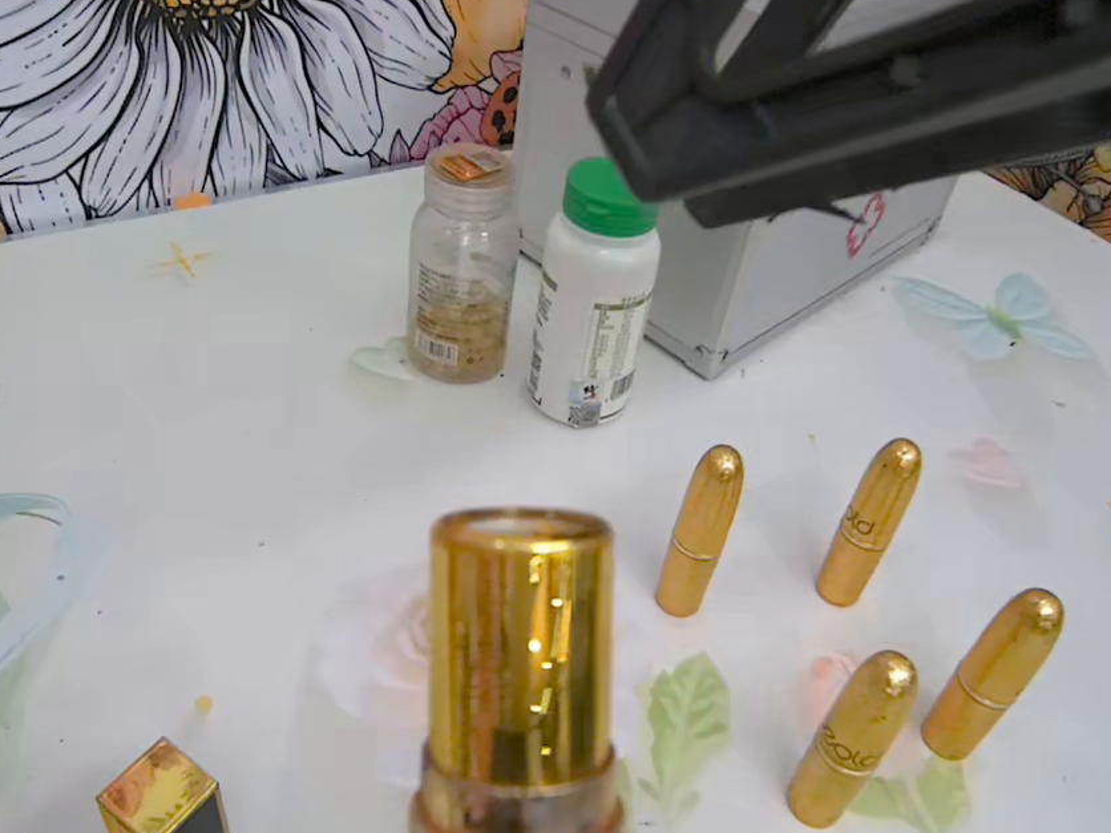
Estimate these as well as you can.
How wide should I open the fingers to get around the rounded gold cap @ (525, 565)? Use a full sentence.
In reality, the rounded gold cap @ (525, 565) is 16 millimetres wide.
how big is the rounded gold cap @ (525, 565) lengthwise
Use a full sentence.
The real-world length of the rounded gold cap @ (525, 565) comes to approximately 23 millimetres.
